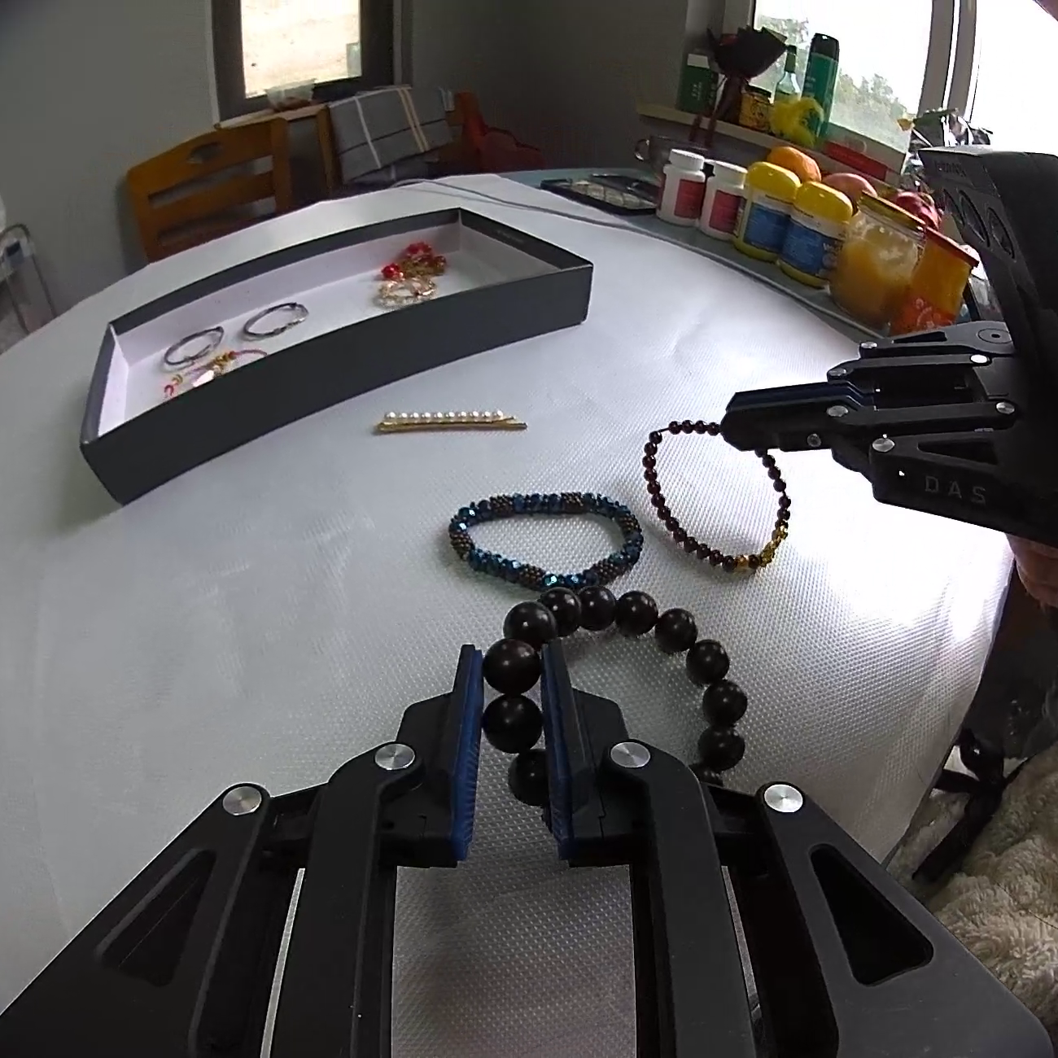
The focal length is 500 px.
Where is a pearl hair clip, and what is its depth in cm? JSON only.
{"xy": [450, 421], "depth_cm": 22.9}
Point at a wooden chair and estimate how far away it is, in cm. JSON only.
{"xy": [206, 196], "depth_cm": 82.5}
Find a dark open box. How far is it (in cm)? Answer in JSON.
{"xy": [320, 383], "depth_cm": 22.6}
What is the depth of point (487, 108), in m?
0.98
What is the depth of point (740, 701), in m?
0.14
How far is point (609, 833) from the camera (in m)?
0.06
